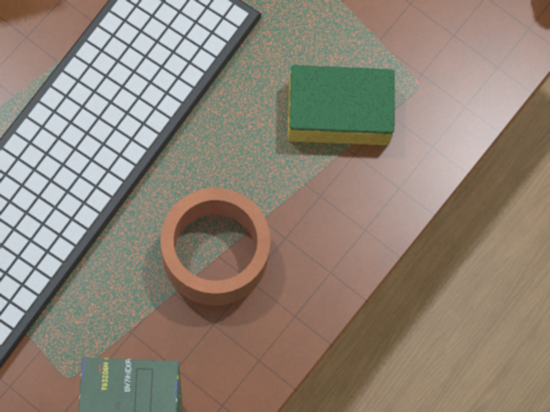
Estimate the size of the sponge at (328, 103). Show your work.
True size ~ 9.9 cm
Endpoints: (289, 102), (393, 107)
Size in pixels = sqrt((393 - 289)**2 + (107 - 102)**2) = 104 px
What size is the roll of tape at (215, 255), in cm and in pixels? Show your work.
True size ~ 10.7 cm
Endpoints: (215, 188), (215, 305)
Size in pixels = 305 - 188 = 117 px
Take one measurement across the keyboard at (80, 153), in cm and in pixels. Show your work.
True size ~ 13.1 cm
Endpoints: (22, 111), (131, 191)
Size in pixels = sqrt((131 - 22)**2 + (191 - 111)**2) = 135 px
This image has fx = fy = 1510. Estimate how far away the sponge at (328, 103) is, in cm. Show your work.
Depth = focal length * true size / size in pixels = 1510 * 9.9 / 104 = 143.7 cm
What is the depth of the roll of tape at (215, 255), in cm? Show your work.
Depth = focal length * true size / size in pixels = 1510 * 10.7 / 117 = 138.1 cm
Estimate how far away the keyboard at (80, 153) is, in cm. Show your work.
Depth = focal length * true size / size in pixels = 1510 * 13.1 / 135 = 146.5 cm
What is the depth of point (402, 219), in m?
1.425
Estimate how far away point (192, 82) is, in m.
1.437
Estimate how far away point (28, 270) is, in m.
1.377
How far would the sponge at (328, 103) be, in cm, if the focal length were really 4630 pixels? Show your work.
Depth = focal length * true size / size in pixels = 4630 * 9.9 / 104 = 440.7 cm
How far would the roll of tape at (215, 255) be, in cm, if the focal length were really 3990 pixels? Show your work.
Depth = focal length * true size / size in pixels = 3990 * 10.7 / 117 = 364.9 cm
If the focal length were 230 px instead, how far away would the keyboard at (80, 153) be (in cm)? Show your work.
Depth = focal length * true size / size in pixels = 230 * 13.1 / 135 = 22.3 cm
